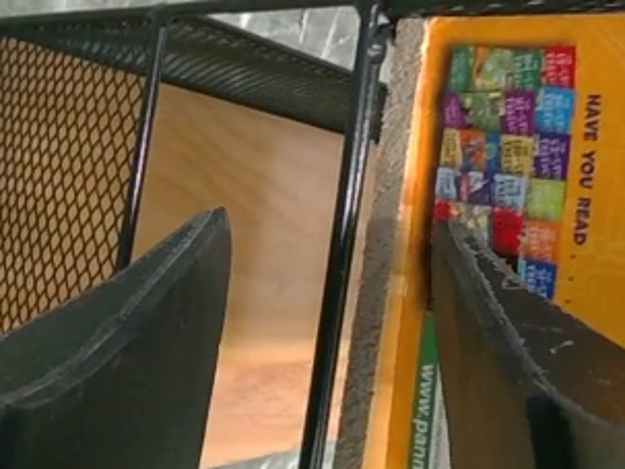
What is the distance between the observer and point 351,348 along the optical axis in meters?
0.160

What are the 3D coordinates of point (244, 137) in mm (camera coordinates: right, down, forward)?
(-29, -42, 342)

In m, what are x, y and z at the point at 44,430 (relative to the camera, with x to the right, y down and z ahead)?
(-0.022, 0.016, 0.069)

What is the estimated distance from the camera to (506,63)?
0.145m

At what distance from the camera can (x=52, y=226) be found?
212 millimetres

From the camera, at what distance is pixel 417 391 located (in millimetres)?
155

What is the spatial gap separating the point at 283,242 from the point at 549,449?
12.23 inches

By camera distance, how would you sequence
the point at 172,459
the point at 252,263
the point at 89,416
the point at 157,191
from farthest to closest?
the point at 252,263 → the point at 157,191 → the point at 172,459 → the point at 89,416

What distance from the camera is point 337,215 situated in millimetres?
154

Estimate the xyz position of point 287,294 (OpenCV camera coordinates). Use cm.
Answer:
(-1.1, 2.6, 37.7)

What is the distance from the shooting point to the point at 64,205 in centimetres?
21.0

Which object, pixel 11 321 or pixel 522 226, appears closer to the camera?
pixel 522 226

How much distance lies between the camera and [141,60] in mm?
200

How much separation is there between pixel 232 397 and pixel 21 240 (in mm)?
161

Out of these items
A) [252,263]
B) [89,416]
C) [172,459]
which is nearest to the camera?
[89,416]

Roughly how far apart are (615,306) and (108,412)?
0.267 feet

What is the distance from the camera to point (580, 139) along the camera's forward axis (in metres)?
0.135

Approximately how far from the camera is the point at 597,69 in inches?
5.23

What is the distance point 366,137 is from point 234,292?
0.674ft

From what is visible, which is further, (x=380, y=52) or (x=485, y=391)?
(x=380, y=52)

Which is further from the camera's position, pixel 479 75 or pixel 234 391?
pixel 234 391

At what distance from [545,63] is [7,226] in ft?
0.500

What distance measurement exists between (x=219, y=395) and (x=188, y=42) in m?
0.178
